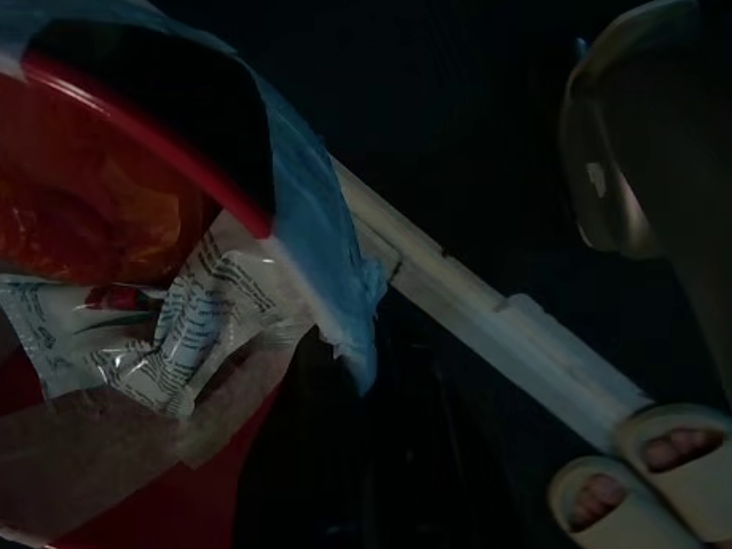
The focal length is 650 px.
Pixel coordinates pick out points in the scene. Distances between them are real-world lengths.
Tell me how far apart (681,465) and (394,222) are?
363 millimetres

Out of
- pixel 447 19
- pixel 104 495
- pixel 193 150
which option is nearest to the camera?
pixel 193 150

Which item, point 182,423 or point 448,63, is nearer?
point 182,423

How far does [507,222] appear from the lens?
59.6cm

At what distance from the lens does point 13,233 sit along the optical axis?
0.458 ft

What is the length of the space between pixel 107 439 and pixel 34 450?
0.70 inches

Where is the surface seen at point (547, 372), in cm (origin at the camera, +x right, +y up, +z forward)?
(18.0, -9.7, 66.2)

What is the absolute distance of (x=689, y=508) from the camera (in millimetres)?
661

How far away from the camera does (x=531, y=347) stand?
657 millimetres

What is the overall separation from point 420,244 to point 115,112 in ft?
1.840

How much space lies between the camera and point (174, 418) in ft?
0.524

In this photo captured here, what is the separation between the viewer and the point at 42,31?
0.239 ft

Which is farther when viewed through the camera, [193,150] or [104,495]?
[104,495]

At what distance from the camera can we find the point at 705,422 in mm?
638

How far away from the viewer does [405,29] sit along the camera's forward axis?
1.779ft

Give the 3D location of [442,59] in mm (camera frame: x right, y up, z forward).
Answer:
(64, 180, 546)

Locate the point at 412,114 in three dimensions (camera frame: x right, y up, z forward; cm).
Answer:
(4.0, 14.1, 57.2)

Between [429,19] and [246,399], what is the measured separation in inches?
17.91

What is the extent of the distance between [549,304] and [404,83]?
0.807 ft

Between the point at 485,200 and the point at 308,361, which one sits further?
the point at 485,200

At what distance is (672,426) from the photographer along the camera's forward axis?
0.646 m

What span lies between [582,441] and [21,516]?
627 millimetres

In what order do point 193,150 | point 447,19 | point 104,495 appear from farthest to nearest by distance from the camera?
1. point 447,19
2. point 104,495
3. point 193,150
